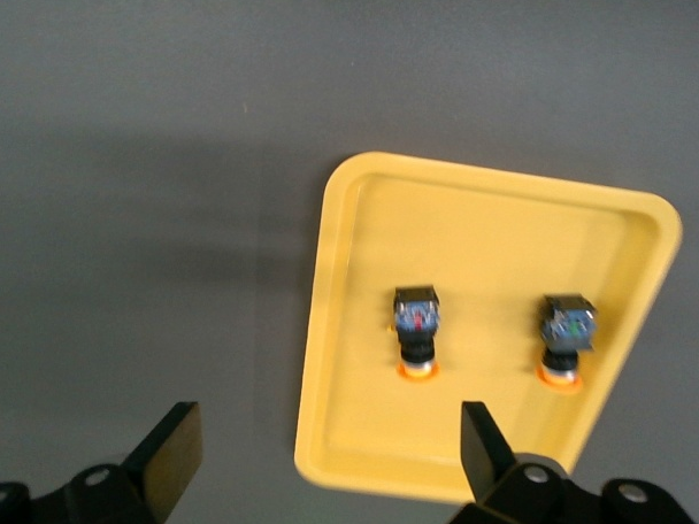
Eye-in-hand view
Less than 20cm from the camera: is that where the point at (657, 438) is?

No

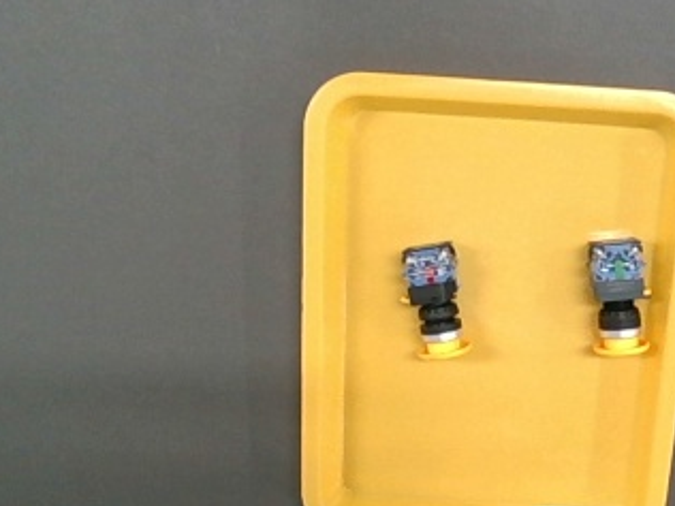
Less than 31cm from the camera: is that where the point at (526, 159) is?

No

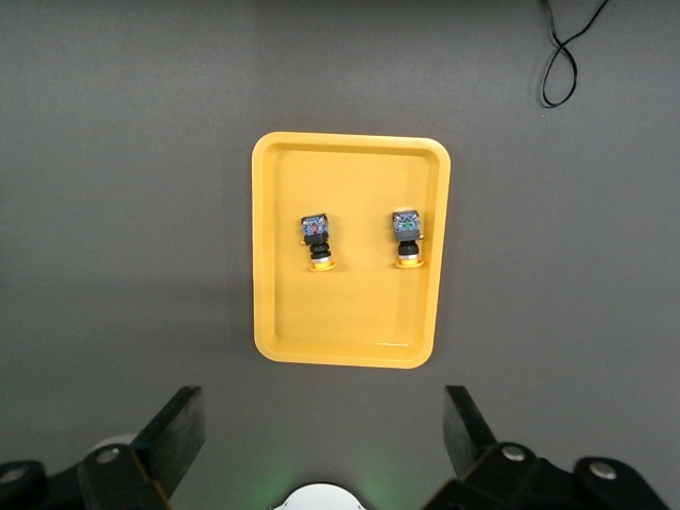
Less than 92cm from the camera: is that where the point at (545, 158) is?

Yes

